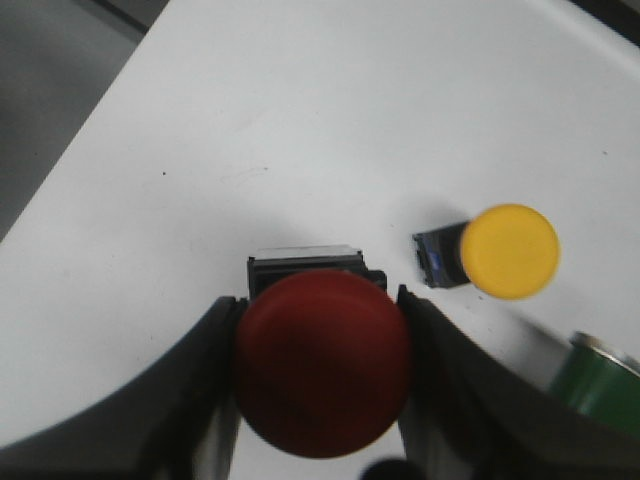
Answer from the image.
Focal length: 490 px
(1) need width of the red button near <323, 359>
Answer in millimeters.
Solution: 37
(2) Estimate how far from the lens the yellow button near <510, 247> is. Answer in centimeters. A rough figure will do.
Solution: 19
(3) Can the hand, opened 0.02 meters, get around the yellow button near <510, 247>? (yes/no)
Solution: no
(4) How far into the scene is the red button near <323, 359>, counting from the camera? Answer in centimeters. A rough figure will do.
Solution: 10
